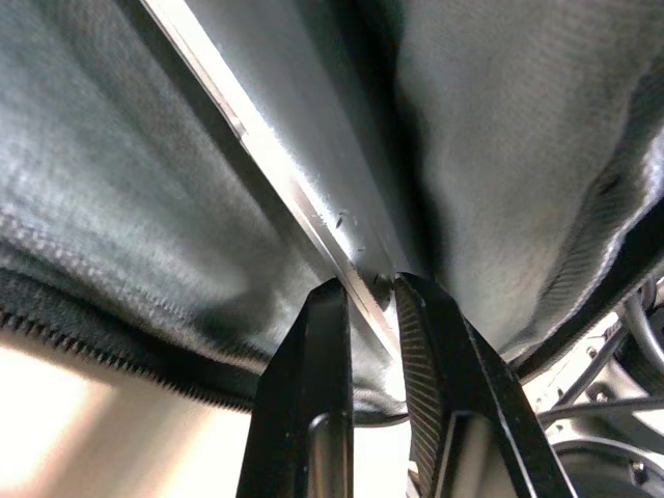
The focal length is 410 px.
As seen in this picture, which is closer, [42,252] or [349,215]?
[42,252]

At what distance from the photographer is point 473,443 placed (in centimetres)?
6.1

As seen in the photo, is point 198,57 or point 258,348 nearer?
point 198,57

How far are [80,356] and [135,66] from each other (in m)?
0.052

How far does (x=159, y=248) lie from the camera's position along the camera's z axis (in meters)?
0.075

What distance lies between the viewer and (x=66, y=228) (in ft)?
0.208

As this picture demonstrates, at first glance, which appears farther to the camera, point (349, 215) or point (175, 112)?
point (349, 215)

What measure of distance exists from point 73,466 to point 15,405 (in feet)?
0.062

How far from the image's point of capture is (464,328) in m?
0.073

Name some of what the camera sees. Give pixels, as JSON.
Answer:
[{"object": "laptop", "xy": [265, 151]}]

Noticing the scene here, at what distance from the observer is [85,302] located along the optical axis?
7.2 centimetres

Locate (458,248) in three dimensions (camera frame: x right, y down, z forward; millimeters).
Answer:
(34, 0, 112)

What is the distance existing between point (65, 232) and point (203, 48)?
3.6 cm

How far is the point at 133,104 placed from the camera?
0.213ft

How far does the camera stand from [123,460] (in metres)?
0.088

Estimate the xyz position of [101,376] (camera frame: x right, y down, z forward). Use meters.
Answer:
(-0.045, 0.025, 0.078)

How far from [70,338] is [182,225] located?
28mm

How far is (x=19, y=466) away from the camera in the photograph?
0.074m
